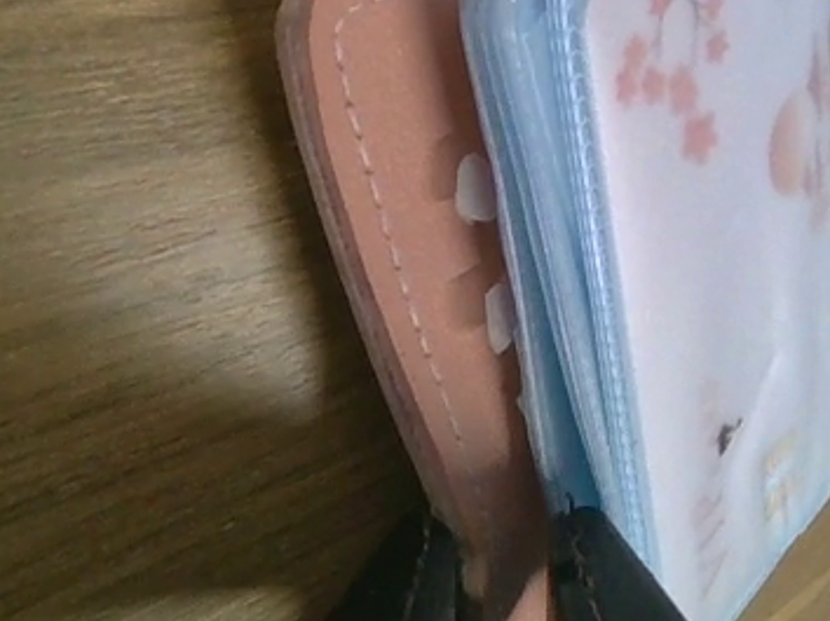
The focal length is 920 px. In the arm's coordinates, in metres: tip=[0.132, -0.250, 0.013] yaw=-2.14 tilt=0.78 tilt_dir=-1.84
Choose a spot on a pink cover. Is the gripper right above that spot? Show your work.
Pink cover: at (366, 207)
Spot straight below the gripper: (500, 569)
Offset right in the picture ≈ -0.015 m
Offset up in the picture ≈ 0.040 m
Picture right, in the arm's axes = (cos(yaw), sin(yaw)) = (cos(-2.14), sin(-2.14)) = (-0.539, -0.842)
Picture up, in the arm's axes = (-sin(yaw), cos(yaw)) = (0.842, -0.539)
Move = offset right × picture right + offset up × picture up = -0.015 × (-0.539, -0.842) + 0.040 × (0.842, -0.539) = (0.042, -0.009) m
Goal = tip + move = (0.132, -0.250) + (0.042, -0.009) = (0.174, -0.259) m
Distance to move = √(0.042² + (-0.009)²) = 0.043 m
Lined up (within 0.02 m)? 0.043 ≥ 0.02, so no
